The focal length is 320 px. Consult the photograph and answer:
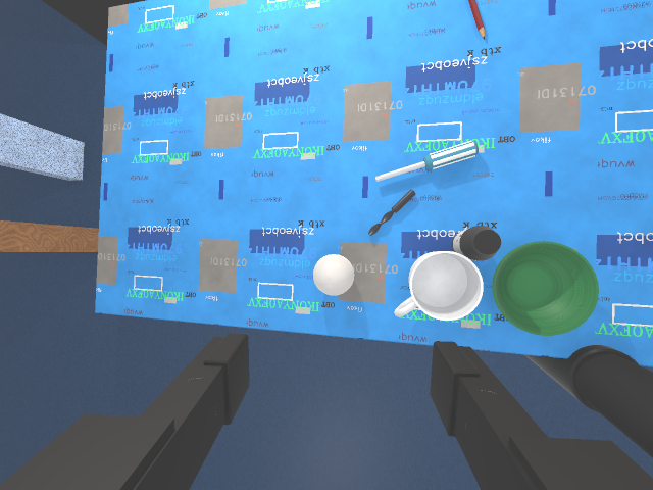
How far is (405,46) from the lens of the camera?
529 mm

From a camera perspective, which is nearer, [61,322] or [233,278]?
[233,278]

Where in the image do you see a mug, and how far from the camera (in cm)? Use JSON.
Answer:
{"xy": [443, 286], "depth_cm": 50.1}

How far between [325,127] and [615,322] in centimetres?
53.1

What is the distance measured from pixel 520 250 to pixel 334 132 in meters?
0.350

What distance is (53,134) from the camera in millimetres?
1358

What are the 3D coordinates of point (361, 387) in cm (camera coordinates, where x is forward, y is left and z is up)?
(115.6, -12.9, -52.0)

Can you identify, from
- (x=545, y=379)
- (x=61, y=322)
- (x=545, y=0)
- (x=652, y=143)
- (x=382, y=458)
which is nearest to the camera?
(x=652, y=143)

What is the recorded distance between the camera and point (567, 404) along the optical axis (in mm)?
1002

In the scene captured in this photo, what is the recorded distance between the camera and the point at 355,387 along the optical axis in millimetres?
1162

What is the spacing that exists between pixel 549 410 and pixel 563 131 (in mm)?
956

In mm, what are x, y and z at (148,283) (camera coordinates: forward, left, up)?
(638, 359, -77)

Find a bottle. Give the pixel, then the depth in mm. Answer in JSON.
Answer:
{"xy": [476, 243], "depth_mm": 381}

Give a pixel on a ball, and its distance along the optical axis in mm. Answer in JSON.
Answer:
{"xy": [334, 275], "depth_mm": 480}

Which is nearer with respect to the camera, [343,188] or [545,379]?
[343,188]

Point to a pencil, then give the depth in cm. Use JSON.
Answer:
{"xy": [476, 17], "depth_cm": 49.5}

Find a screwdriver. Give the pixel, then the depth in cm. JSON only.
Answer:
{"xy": [439, 159], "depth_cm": 49.0}

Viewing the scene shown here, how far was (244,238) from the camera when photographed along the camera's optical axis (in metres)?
0.590

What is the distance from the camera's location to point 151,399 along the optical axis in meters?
1.368

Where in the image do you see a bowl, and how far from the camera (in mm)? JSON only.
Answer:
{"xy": [545, 288], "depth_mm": 468}

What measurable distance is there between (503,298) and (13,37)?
2468 mm

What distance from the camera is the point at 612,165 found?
0.455 metres

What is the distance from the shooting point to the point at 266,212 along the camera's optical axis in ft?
1.905
